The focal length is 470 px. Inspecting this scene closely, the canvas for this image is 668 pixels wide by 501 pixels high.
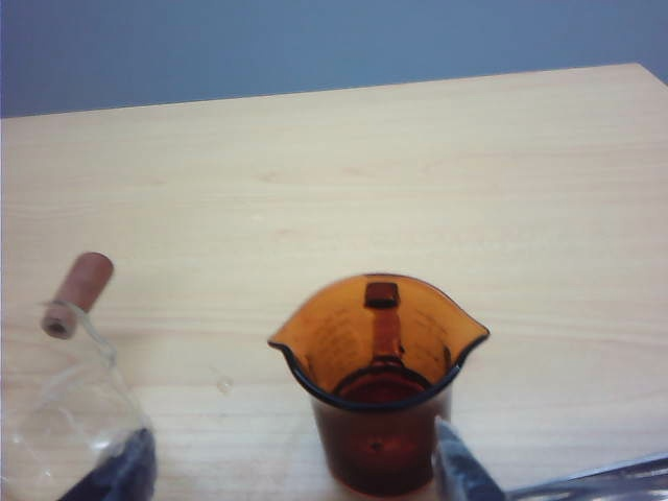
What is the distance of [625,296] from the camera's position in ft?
0.781

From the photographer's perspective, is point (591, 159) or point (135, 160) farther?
point (135, 160)

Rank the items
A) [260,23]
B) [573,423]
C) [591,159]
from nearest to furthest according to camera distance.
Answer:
[573,423]
[591,159]
[260,23]

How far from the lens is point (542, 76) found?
0.491m

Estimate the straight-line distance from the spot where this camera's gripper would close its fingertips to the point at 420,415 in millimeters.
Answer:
60

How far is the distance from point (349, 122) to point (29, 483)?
0.366 metres

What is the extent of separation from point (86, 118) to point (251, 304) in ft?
1.368

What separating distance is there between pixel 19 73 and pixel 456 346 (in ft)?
2.057

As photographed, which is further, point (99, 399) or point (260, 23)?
point (260, 23)

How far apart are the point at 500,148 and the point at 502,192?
0.067 meters

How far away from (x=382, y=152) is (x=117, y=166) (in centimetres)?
24.0

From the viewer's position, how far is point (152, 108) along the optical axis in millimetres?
553

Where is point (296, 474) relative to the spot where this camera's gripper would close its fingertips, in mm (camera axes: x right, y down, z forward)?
(-8, 49, 87)

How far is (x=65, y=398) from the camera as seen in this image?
8.85 inches

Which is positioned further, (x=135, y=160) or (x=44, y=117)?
(x=44, y=117)

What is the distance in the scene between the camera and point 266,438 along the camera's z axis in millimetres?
196

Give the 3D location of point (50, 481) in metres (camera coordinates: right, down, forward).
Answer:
(-0.116, 0.093, 0.190)

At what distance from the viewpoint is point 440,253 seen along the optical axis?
0.282 m

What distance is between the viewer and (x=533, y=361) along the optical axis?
0.699ft

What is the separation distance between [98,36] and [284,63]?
0.206m

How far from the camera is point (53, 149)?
484 millimetres

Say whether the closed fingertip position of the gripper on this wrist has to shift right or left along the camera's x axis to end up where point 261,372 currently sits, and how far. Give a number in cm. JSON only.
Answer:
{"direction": "left", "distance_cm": 2.8}

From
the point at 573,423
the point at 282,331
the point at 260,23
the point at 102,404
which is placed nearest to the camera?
the point at 282,331

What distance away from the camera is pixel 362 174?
1.212 ft

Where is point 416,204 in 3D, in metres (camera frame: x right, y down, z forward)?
(0.053, -0.031, 0.328)

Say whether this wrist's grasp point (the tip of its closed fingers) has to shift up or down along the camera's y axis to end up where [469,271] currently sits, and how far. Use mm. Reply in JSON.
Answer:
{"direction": "up", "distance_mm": 24}

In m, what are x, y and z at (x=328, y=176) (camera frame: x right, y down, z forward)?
(-0.009, -0.057, 0.372)
